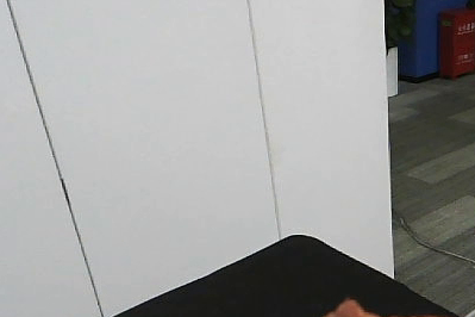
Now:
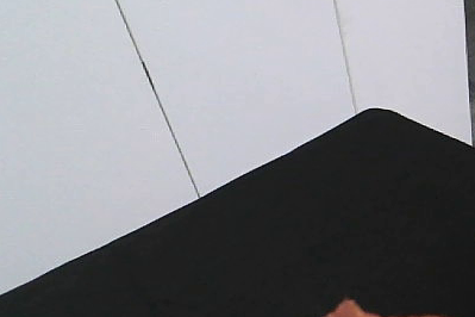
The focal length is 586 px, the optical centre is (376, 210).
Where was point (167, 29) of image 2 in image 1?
[92, 148]
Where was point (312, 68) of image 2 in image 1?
[239, 193]
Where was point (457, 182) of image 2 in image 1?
hidden
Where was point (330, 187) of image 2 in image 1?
[247, 315]
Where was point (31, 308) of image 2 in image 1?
out of view
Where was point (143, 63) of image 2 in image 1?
[61, 180]
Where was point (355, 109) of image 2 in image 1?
[279, 235]
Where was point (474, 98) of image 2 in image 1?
[398, 227]
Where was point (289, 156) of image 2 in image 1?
[207, 280]
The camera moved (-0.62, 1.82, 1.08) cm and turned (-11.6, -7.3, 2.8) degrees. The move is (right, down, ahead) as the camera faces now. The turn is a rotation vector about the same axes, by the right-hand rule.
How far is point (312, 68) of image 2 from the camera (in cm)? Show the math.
Match in image 1: (239, 193)
Lens distortion: small
With the camera's turn undone = (239, 193) rotated by (11.6, 7.3, -2.8) degrees = (310, 78)
Shift in y = 78 - 68 = 10 px
Pixels from centre = 78 - 210 = -132 px
Depth = (focal length * move down - pixels from centre * move ahead) / shift = (586 * 1.82 - (-132) * 1.08) / 10 = (1066.52 - (-142.56)) / 10 = 1209.08 / 10 = 120.9 cm
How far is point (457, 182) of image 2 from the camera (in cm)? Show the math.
Match in image 1: hidden, so can't triangulate
Depth ≈ 102.7 cm
